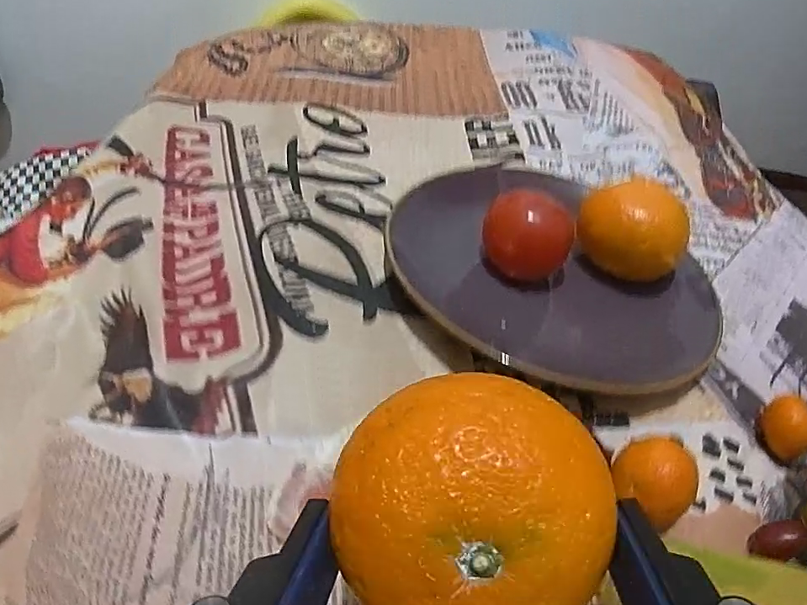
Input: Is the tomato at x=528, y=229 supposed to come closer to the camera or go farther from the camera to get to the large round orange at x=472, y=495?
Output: closer
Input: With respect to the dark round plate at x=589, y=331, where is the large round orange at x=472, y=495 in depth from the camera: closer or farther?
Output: closer
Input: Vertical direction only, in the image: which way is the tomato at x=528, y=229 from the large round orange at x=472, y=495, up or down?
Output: up
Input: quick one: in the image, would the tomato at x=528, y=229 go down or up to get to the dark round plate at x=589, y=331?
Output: down
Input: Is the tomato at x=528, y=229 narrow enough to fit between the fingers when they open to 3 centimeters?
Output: no
